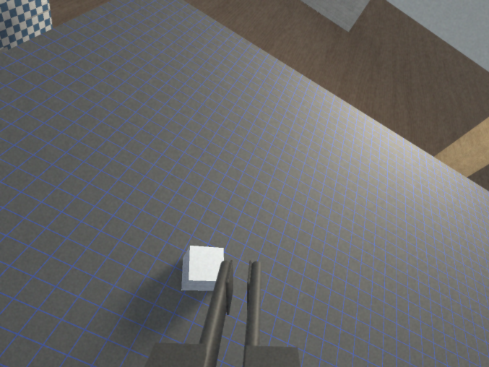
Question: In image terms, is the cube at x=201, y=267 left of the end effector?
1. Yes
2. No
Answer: 1

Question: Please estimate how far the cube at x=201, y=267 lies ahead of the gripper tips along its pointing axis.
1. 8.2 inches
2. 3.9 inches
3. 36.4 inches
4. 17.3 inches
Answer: 2

